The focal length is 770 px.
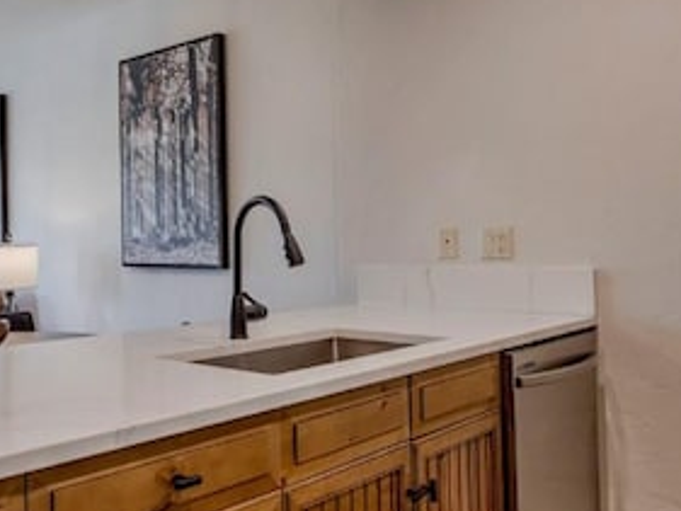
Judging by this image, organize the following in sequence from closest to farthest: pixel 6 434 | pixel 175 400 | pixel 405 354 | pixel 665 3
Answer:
pixel 6 434, pixel 175 400, pixel 405 354, pixel 665 3

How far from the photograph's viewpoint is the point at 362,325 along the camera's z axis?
2.37m

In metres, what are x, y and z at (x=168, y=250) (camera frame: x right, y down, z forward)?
(-0.90, -0.03, 3.89)

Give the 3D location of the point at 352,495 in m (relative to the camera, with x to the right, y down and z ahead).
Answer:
(0.01, 0.48, 1.60)

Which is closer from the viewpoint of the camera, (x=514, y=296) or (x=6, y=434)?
(x=6, y=434)

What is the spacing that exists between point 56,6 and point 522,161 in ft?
9.11

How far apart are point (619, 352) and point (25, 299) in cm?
366

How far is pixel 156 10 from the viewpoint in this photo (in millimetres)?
3984

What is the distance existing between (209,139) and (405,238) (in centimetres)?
124

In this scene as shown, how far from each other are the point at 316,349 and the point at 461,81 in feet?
3.83

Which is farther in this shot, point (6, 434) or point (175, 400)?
point (175, 400)

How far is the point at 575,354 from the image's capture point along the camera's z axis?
248 cm

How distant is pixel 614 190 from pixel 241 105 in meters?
1.78

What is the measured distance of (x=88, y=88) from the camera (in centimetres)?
435

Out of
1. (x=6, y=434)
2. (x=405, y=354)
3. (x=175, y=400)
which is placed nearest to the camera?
(x=6, y=434)

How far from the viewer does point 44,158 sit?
4665 millimetres

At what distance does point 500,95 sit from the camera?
277 centimetres

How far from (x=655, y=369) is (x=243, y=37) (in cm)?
226

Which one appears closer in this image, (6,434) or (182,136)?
(6,434)

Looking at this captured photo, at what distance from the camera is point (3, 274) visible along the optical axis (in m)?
3.99

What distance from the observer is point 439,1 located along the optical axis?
9.48 ft

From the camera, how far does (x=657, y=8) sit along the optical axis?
249 cm

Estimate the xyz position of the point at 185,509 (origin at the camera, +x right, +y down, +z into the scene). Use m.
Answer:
(-0.26, 0.41, 1.24)
